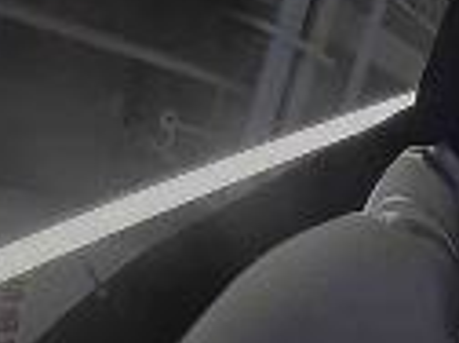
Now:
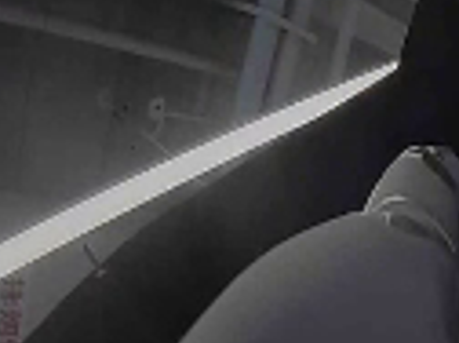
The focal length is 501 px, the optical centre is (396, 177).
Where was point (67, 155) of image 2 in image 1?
[76, 159]
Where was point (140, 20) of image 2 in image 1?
[156, 30]
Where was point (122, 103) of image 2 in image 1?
[133, 112]
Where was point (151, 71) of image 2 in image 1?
[165, 82]
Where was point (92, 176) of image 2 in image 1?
[101, 183]
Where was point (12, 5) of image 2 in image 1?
[29, 4]
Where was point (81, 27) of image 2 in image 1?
[97, 32]
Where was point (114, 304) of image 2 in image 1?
[114, 327]
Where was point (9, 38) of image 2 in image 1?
[24, 37]
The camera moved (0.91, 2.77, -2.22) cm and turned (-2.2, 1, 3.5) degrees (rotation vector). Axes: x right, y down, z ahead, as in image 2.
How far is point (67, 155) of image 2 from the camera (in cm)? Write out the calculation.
Same point in image 1: (76, 159)
Lens distortion: too large to triangulate
Estimated depth ≈ 205.3 cm
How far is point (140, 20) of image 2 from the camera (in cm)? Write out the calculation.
Same point in image 1: (156, 30)
Lens distortion: too large to triangulate
Estimated depth ≈ 208.6 cm
